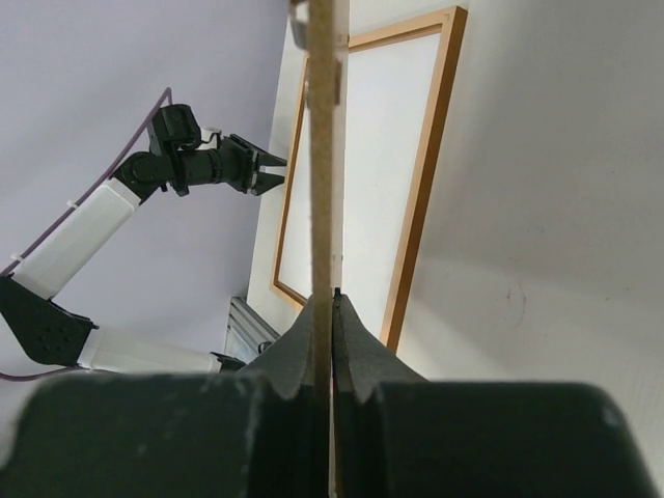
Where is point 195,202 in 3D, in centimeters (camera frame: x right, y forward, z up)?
(-30.2, 88.5, 9.4)

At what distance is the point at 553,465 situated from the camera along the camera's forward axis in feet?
0.098

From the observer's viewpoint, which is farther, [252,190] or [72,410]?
[252,190]

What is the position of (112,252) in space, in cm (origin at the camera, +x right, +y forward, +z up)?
(-44.5, 81.1, -1.4)

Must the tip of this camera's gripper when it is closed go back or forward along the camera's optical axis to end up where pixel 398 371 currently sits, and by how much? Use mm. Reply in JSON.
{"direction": "back", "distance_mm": 69}

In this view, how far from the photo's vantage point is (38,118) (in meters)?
0.687

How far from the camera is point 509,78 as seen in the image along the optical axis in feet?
1.356

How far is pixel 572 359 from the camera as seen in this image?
1.146ft

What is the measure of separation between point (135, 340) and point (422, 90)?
512 mm

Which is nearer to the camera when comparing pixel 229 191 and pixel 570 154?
pixel 570 154

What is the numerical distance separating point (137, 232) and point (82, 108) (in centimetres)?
24.8

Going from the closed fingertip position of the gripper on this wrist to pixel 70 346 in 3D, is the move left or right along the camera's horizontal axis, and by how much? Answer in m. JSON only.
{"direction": "left", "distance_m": 0.334}

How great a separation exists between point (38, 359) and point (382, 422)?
1.933 feet

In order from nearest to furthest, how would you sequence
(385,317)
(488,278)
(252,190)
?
1. (488,278)
2. (385,317)
3. (252,190)

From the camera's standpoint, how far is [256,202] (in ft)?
3.169

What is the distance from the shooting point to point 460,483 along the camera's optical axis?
29 mm

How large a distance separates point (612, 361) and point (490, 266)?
0.445 ft

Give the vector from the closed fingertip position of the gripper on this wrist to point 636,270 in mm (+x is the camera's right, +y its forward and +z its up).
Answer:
(238, 166, -2)

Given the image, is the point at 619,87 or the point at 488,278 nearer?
the point at 619,87

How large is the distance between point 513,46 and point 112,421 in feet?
1.582

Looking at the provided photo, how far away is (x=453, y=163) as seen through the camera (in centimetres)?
46.4

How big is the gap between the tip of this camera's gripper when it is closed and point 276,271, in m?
0.640

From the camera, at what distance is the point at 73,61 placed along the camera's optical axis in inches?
27.36

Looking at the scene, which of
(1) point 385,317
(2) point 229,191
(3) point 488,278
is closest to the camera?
(3) point 488,278

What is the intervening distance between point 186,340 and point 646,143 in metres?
0.921

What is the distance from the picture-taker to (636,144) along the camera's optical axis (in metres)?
0.320

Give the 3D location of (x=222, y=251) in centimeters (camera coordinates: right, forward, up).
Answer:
(-26.1, 95.0, -1.2)
